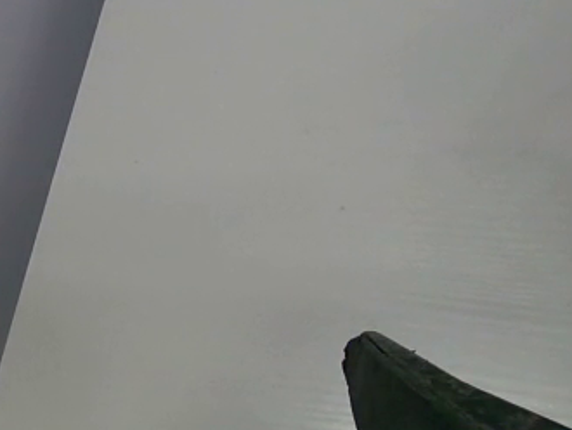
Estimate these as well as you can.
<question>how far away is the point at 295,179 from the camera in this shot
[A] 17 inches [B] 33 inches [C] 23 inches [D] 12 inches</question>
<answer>D</answer>
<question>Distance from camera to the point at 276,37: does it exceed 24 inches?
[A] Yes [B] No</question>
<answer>B</answer>
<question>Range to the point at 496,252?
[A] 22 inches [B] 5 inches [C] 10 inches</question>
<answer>C</answer>
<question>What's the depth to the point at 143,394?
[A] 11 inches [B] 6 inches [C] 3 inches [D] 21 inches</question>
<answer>A</answer>
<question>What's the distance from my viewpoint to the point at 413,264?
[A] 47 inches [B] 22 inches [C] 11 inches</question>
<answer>C</answer>
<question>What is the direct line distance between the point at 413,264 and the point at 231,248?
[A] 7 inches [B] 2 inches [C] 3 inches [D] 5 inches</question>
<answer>C</answer>
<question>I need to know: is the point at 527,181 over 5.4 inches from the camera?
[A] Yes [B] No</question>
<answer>A</answer>
